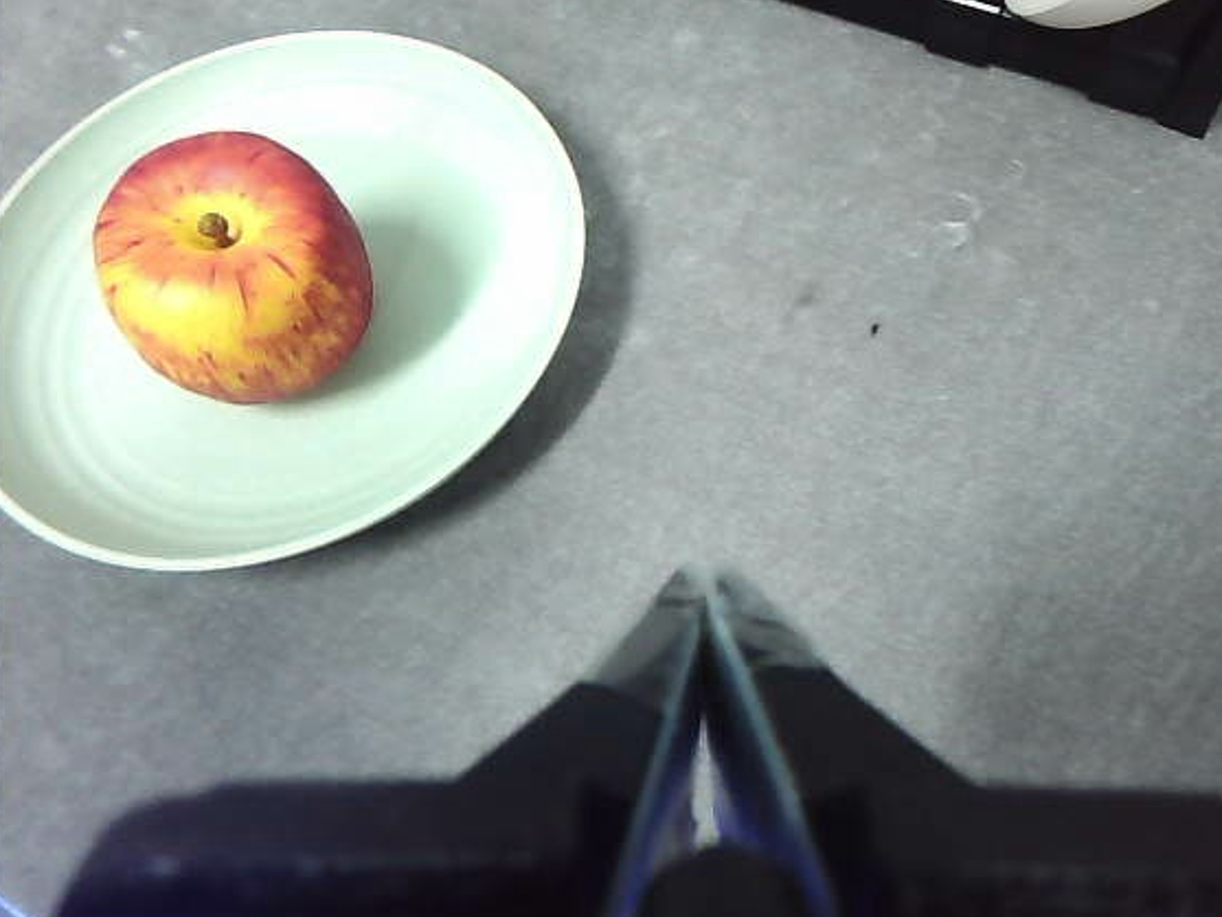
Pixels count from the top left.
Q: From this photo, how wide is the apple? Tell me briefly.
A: The apple is approximately 0.064 m in width.
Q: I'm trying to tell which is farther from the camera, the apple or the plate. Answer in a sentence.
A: Of the apple and the plate, the one with the larger depth is the plate.
